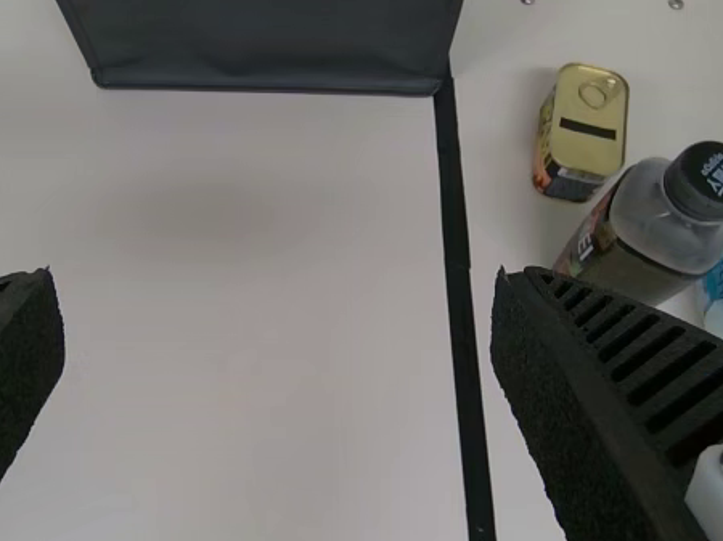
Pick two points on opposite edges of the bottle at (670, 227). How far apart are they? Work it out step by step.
True size ≈ 6.7 cm
Opposite edges: (615, 185), (716, 263)
Apparent size = √((716 - 615)² + (263 - 185)²) = 128 px
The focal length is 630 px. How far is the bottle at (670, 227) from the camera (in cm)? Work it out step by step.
Distance = focal length × true size / apparent size = 630 × 6.7 / 128 = 33.0 cm
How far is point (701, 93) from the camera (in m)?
0.543
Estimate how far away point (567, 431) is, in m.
0.083
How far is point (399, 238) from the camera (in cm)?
48.1
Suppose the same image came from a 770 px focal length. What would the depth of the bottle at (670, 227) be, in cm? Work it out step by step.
Distance = focal length × true size / apparent size = 770 × 6.7 / 128 = 40.3 cm
